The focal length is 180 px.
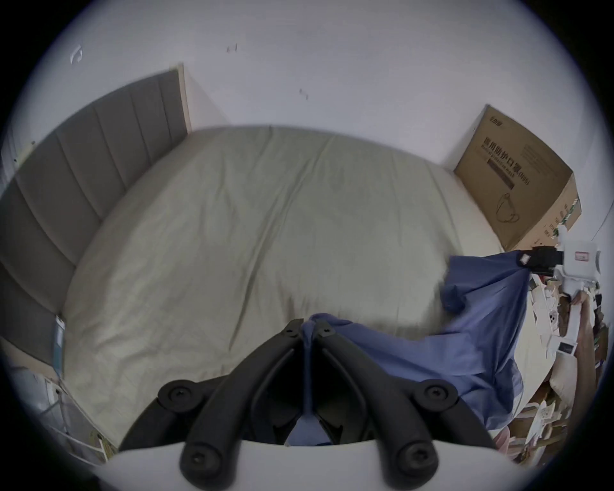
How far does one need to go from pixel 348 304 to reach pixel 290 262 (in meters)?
0.12

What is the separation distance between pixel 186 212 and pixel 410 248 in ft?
1.71

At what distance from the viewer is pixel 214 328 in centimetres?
23.6

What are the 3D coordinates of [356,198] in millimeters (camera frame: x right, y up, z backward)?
(127, 123, -449)

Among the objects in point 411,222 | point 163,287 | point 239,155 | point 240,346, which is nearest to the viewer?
point 240,346

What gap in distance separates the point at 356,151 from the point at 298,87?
0.39 m

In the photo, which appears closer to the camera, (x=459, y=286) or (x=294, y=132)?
(x=459, y=286)

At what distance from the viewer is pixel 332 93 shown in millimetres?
601

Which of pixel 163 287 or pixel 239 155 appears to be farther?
pixel 239 155

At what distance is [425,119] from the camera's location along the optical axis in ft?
2.02

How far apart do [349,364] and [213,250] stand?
31.8cm

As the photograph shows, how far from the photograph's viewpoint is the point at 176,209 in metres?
0.36

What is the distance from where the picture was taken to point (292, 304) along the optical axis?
0.28 m

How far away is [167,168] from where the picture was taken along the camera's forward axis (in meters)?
0.47

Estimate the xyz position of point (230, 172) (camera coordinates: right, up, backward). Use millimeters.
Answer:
(-217, 209, -460)

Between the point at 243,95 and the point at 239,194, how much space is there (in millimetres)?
607

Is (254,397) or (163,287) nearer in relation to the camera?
(254,397)

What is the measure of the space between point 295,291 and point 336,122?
0.79m

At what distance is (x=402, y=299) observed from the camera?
30.0cm

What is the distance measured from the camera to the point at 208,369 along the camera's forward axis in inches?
7.83

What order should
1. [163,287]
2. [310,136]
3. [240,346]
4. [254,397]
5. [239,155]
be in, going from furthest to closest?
1. [310,136]
2. [239,155]
3. [163,287]
4. [240,346]
5. [254,397]

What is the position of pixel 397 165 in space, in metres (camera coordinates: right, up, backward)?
(0.364, 0.329, -0.632)

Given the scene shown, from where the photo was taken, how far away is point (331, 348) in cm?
7.6
